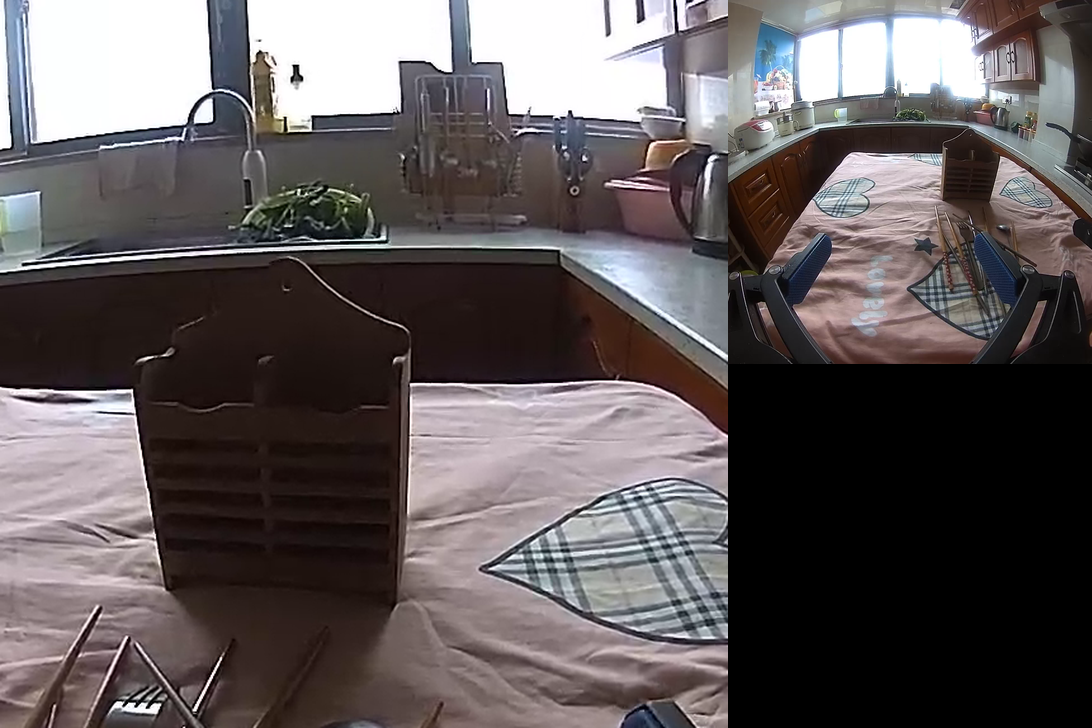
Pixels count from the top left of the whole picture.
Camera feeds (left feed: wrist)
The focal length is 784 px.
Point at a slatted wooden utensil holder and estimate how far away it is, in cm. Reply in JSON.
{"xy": [277, 481], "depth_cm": 43.3}
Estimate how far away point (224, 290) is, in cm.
157.6
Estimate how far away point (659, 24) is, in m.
1.341
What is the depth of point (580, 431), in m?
0.667
